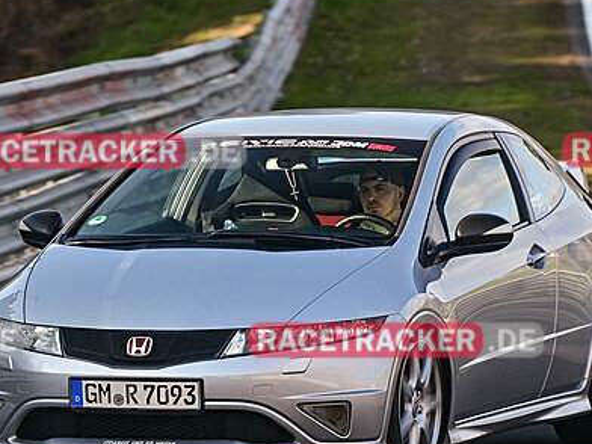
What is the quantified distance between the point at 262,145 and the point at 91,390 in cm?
309

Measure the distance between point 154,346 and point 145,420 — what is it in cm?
28

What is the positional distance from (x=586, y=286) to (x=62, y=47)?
3769cm

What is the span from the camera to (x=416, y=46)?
58936mm

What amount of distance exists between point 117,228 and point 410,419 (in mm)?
1927

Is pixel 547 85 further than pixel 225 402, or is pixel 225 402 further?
pixel 547 85

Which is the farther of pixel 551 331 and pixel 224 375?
pixel 551 331

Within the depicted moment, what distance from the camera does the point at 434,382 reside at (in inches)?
749

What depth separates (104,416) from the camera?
17.8m

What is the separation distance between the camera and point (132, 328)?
58.6 feet

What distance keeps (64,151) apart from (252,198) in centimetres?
1307

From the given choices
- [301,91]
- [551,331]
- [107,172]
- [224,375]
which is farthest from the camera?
[301,91]

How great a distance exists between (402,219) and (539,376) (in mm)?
1520

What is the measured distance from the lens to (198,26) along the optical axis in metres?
57.1

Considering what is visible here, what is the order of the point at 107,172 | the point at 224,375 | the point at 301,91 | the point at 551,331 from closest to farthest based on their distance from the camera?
the point at 224,375, the point at 551,331, the point at 107,172, the point at 301,91

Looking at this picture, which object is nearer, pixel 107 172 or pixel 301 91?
pixel 107 172

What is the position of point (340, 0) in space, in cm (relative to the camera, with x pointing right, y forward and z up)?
(60, 6351, 299)

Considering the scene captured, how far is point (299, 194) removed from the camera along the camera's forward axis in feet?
66.3

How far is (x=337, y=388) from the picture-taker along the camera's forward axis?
17943 mm

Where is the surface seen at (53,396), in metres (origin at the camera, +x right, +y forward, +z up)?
(-0.92, 17.89, -0.66)

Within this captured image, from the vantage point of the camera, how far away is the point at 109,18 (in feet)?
199

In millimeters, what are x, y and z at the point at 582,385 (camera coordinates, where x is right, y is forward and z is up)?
(1308, 21467, -749)

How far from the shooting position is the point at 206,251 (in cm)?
1890
